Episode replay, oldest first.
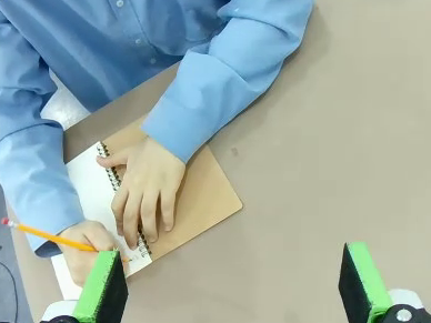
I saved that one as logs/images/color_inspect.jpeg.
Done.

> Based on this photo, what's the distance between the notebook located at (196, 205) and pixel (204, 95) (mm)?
143
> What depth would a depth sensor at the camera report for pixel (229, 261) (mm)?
479
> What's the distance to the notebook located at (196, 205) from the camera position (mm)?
517
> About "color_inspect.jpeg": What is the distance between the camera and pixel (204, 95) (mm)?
504
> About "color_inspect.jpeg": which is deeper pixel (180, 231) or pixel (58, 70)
pixel (58, 70)
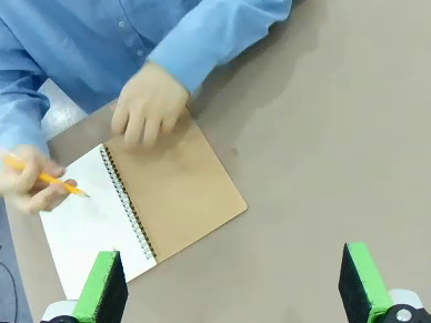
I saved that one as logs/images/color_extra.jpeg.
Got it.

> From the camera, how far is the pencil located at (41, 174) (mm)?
512
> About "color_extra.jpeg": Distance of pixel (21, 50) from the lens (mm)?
593
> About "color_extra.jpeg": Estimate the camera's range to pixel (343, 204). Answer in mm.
465
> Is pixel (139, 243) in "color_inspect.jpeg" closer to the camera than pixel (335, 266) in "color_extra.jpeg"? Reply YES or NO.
NO
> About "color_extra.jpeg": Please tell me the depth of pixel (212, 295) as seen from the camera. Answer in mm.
469
